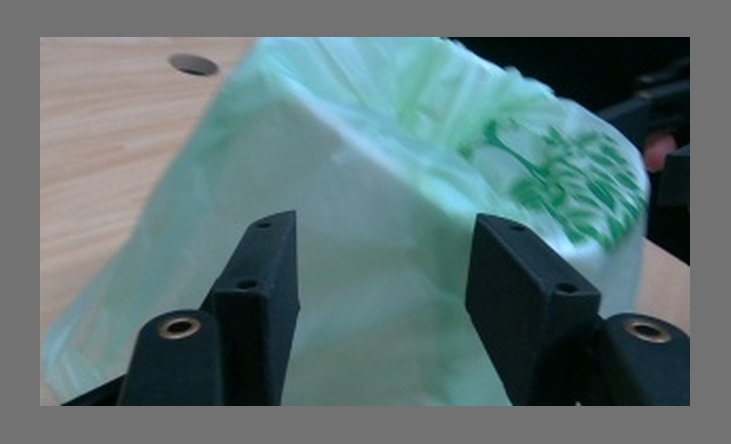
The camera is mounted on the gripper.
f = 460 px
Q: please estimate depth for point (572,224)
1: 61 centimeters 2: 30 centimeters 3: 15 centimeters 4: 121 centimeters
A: 3
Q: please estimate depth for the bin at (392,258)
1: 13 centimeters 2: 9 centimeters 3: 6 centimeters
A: 1
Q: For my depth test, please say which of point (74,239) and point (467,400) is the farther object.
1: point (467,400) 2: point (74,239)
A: 2
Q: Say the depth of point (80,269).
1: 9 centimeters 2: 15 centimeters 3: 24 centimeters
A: 3
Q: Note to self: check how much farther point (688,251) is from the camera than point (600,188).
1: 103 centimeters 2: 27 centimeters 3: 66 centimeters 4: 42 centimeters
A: 1
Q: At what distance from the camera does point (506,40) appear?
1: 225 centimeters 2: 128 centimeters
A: 2
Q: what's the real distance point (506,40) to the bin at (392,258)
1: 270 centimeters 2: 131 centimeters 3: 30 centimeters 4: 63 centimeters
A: 2
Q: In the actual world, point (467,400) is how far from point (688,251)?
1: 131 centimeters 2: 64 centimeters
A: 1
